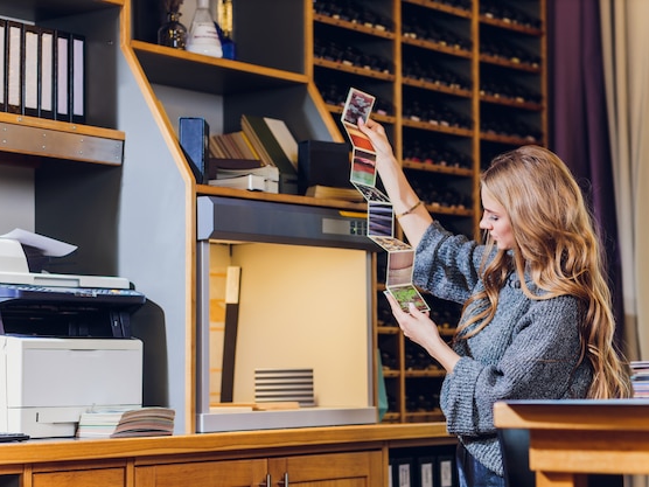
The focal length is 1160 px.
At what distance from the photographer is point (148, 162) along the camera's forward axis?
3.28 metres

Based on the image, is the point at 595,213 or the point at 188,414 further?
the point at 595,213

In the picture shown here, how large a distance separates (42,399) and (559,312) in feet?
4.26

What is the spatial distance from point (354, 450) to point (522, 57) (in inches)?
81.7

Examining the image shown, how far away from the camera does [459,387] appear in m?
2.69

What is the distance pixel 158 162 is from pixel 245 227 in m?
0.31

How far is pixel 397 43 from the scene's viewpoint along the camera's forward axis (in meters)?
4.26

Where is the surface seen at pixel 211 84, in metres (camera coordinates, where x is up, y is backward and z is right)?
(0.53, -3.90, -0.38)

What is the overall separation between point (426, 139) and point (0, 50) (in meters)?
1.87

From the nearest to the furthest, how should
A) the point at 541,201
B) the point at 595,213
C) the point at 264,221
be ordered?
the point at 541,201 < the point at 264,221 < the point at 595,213

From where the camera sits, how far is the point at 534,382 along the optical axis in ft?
8.56

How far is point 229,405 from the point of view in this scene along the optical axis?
11.0 feet

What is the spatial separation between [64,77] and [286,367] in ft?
3.71

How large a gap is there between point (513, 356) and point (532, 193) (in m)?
0.39

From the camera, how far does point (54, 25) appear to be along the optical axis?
3.57 metres

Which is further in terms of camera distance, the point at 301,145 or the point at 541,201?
the point at 301,145

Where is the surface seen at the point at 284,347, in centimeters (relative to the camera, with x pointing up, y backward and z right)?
(-33, -370, -13)

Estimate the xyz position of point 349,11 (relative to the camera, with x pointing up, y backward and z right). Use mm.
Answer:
(833, -4157, 90)

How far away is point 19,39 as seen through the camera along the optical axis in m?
3.24

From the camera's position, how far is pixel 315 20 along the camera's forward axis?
398 centimetres

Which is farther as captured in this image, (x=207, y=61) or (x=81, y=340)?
(x=207, y=61)

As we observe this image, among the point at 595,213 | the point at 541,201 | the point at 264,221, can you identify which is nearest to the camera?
the point at 541,201

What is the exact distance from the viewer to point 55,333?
10.4 ft
